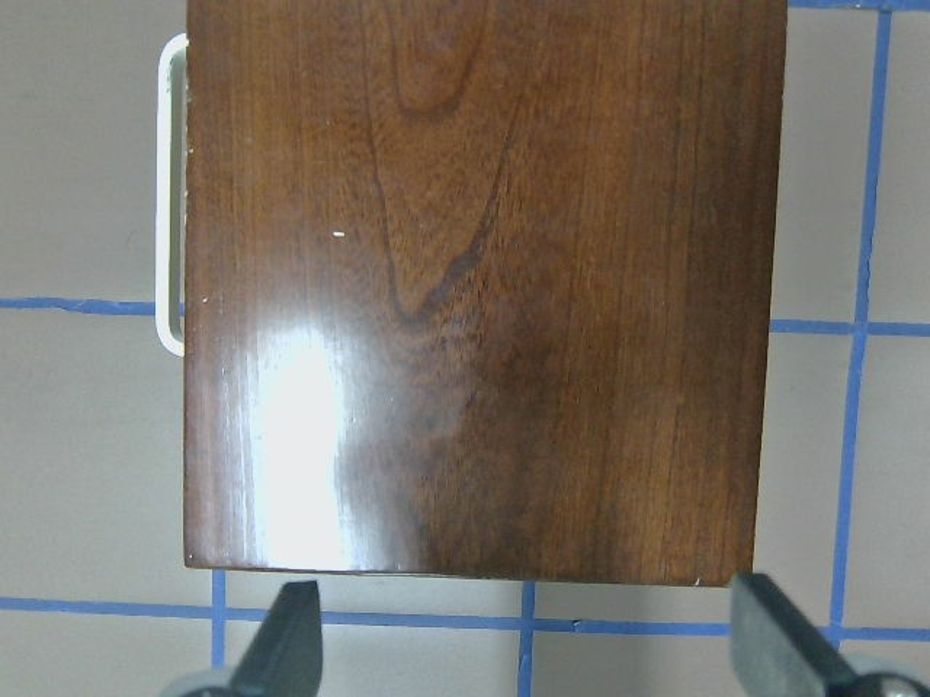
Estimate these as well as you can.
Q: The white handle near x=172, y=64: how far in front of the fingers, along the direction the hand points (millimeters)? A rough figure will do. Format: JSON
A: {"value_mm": 207}
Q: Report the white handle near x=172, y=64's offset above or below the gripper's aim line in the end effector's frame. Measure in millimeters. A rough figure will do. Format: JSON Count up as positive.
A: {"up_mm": 183}
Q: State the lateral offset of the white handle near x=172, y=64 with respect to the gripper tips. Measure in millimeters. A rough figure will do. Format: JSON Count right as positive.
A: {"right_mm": -167}
